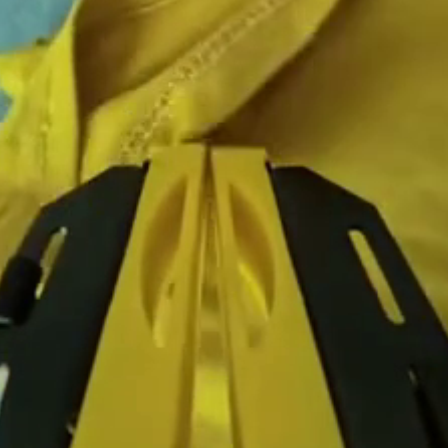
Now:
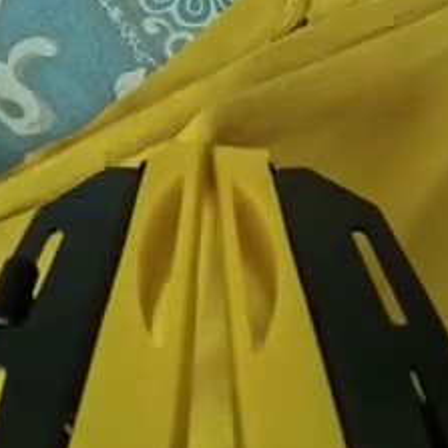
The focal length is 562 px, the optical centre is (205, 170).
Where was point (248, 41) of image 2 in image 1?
out of view
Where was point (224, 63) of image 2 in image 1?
out of view
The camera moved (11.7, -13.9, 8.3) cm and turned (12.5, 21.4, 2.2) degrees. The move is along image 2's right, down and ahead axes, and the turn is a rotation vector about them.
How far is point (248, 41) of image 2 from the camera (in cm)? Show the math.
In image 1: out of view, so can't triangulate
Estimated depth ~ 38.2 cm
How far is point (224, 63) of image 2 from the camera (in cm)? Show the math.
In image 1: out of view, so can't triangulate
Estimated depth ~ 36.8 cm
